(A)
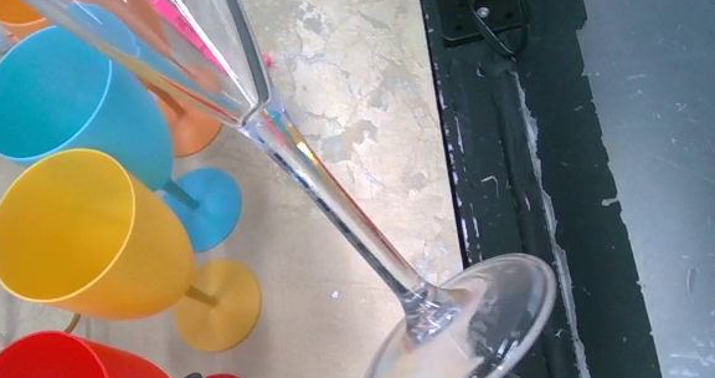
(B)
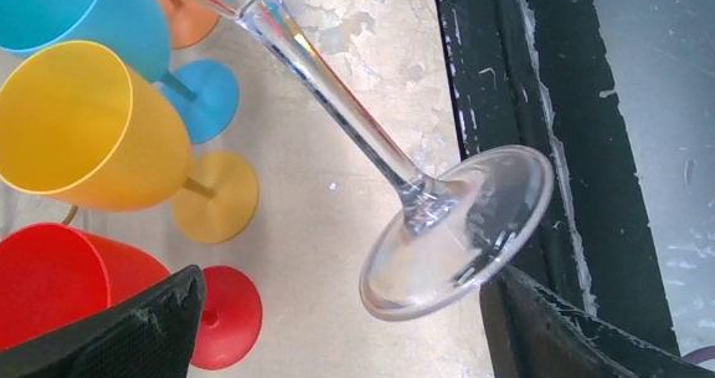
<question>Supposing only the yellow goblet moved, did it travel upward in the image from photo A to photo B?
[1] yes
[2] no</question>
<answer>1</answer>
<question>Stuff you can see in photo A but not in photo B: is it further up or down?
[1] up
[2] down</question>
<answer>1</answer>
